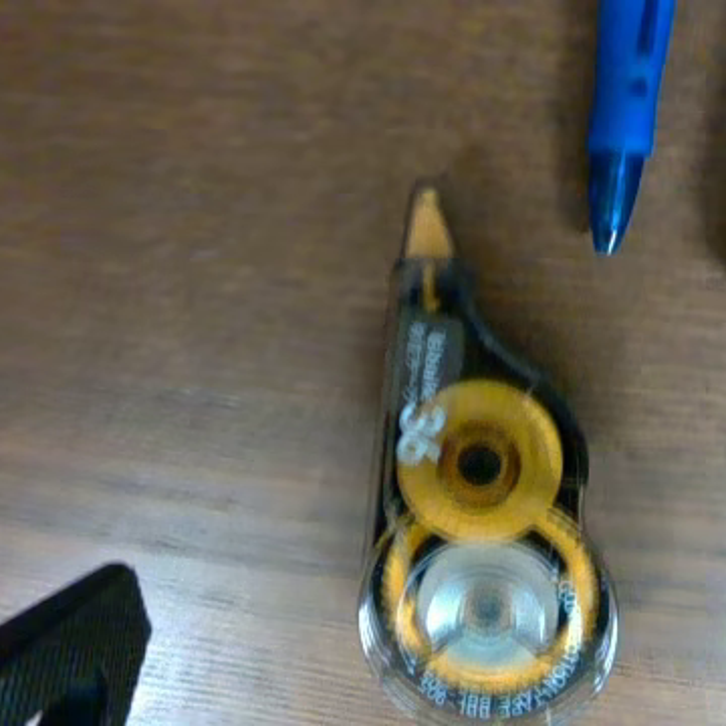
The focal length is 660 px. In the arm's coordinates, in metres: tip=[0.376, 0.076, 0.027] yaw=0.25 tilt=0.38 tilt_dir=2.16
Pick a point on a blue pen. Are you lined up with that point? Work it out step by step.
Blue pen: pixel (634, 39)
Going straight down, the gripper lands at: (459, 541)
Offset right in the picture ~ 0.028 m
Offset up in the picture ~ 0.085 m
Picture right, in the arm's axes = (cos(yaw), sin(yaw)) = (cos(0.25), sin(0.25)) = (0.969, 0.247)
Picture up, in the arm's axes = (-sin(yaw), cos(yaw)) = (-0.247, 0.969)
Move = offset right * picture right + offset up * picture up = 0.028 * (0.969, 0.247) + 0.085 * (-0.247, 0.969) = (0.006, 0.089) m
New position = tip + move = (0.376, 0.076) + (0.006, 0.089) = (0.382, 0.165) m
Distance to move = sqrt(0.006**2 + 0.089**2) = 0.089 m
Lined up (within 0.02 m)? 0.089 >= 0.02, so no
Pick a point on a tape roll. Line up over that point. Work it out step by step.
Tape roll: pixel (480, 470)
Going straight down, the gripper lands at: (459, 541)
Offset right in the picture ~ 0.003 m
Offset up in the picture ~ 0.013 m
Picture right, in the arm's axes = (cos(yaw), sin(yaw)) = (cos(0.25), sin(0.25)) = (0.969, 0.247)
Picture up, in the arm's axes = (-sin(yaw), cos(yaw)) = (-0.247, 0.969)
Move = offset right * picture right + offset up * picture up = 0.003 * (0.969, 0.247) + 0.013 * (-0.247, 0.969) = (0.000, 0.013) m
New position = tip + move = (0.376, 0.076) + (0.000, 0.013) = (0.376, 0.089) m
Distance to move = sqrt(0.000**2 + 0.013**2) = 0.013 m
Lined up before the move (within 0.02 m)? 0.013 < 0.02, so yes
